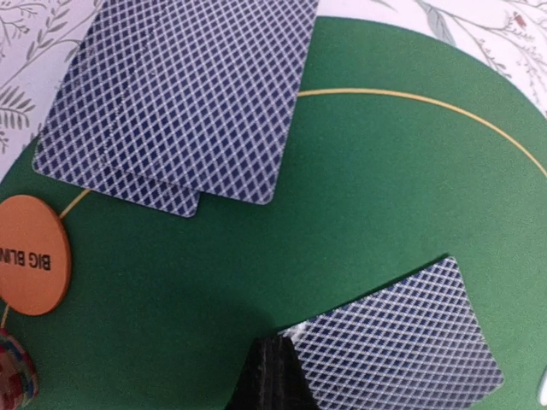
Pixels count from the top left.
The spot at (x=56, y=120) appears at a camera distance of 7.4 cm.
The camera is separated from the spot at (x=458, y=257) by 10.5 cm.
Between the spot at (x=49, y=155) and the spot at (x=354, y=336), the one lying at greater depth is the spot at (x=354, y=336).
